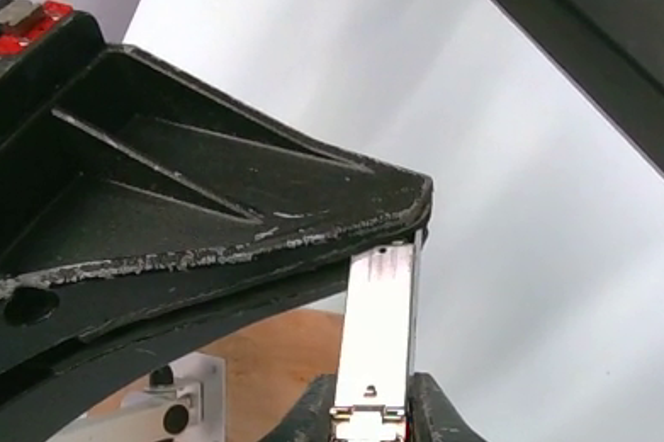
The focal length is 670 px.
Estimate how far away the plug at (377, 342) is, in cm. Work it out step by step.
Physical size ~ 1.3 cm
Edges: (341, 340), (409, 345)
Size in pixels = sqrt((409 - 341)**2 + (345 - 340)**2) = 68 px
Depth = focal length * physical size / size in pixels = 670 * 1.3 / 68 = 12.8 cm
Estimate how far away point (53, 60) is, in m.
0.126
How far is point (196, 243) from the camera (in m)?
0.125
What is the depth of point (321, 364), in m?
0.551
